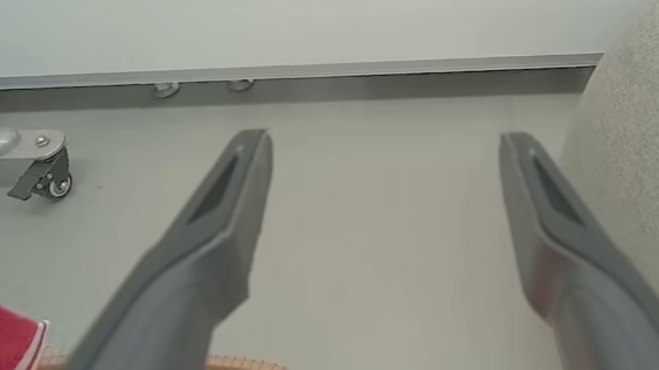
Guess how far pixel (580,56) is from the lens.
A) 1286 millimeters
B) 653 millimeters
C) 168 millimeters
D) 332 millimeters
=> B)
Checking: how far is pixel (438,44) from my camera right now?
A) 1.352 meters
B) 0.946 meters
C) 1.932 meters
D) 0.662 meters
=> D)
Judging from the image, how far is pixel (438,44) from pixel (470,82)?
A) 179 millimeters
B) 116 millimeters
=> B)
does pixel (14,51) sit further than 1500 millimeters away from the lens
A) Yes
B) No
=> B)
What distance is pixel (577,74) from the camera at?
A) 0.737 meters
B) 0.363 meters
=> A)
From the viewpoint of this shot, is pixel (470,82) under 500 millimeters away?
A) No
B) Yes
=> A)
